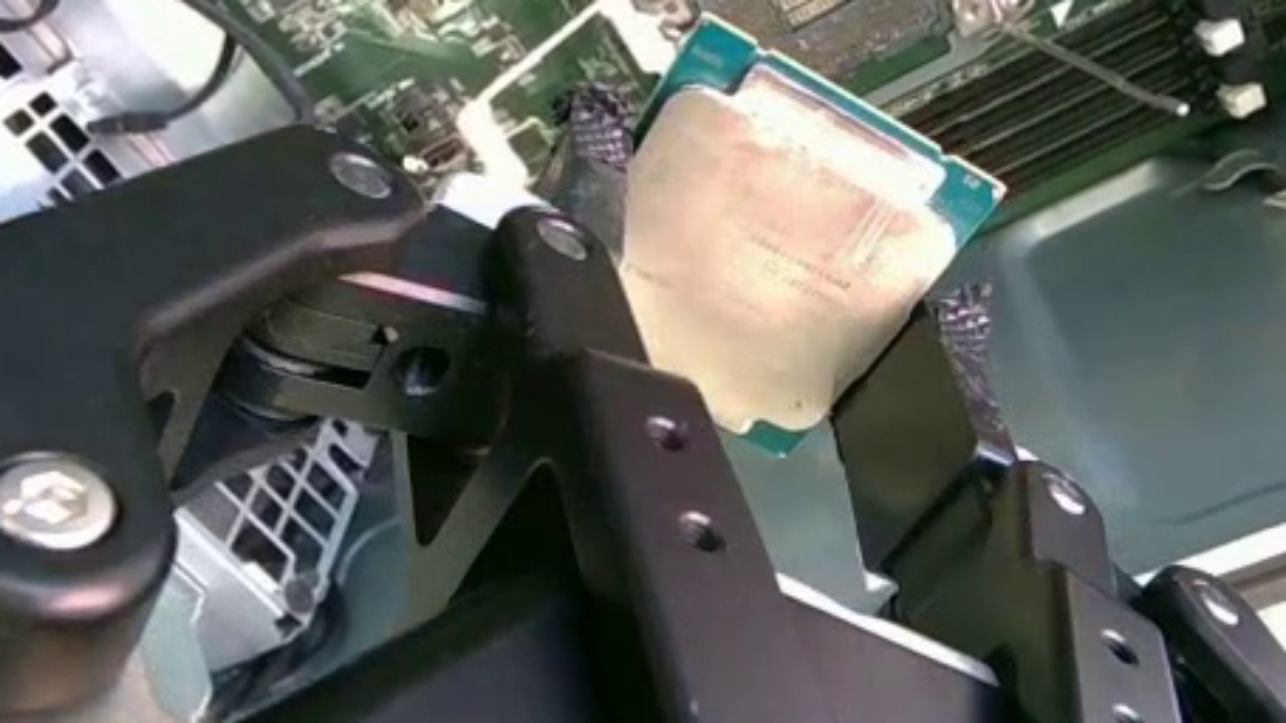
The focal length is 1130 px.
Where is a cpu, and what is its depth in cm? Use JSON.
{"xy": [812, 278], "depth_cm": 14.6}
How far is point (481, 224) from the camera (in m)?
0.117
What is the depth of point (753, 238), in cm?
14.3
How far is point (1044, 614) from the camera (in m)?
0.096
